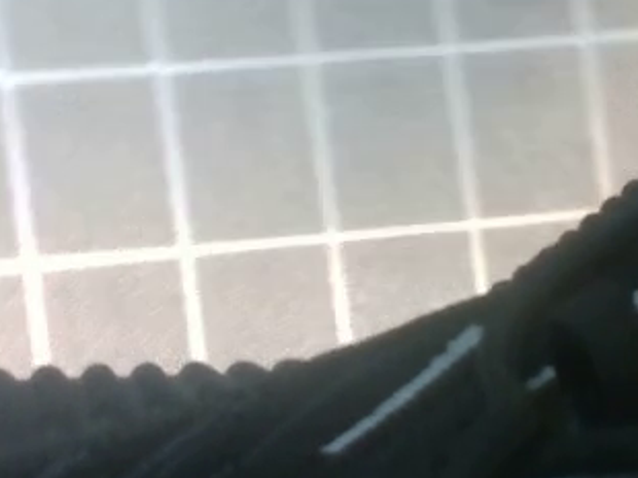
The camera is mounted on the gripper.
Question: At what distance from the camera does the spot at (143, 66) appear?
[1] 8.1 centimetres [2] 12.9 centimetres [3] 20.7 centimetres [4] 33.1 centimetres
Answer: 4

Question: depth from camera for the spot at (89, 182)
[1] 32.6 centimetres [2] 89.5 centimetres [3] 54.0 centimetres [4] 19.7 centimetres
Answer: 1

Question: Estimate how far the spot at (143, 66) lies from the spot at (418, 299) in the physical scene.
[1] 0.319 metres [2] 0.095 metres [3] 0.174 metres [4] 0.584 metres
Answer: 2

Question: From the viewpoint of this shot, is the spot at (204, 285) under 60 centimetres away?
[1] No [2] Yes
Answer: 2

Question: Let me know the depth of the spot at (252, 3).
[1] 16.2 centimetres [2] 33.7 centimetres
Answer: 2

